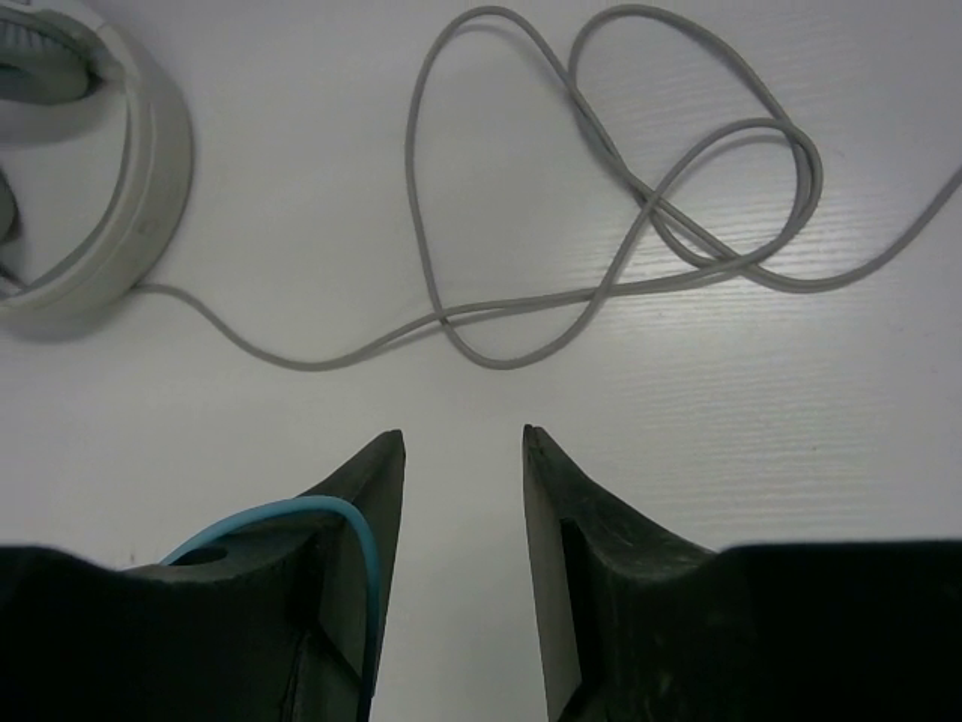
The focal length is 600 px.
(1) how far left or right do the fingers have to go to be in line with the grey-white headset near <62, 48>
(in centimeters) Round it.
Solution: Roughly 23 centimeters left for the grey-white headset near <62, 48>.
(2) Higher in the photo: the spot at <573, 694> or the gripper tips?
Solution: The gripper tips are higher in the photo.
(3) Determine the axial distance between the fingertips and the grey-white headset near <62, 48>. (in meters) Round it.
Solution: I'd say 0.26 meters.
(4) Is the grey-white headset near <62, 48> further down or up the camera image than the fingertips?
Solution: In the camera image, the grey-white headset near <62, 48> appears further up.
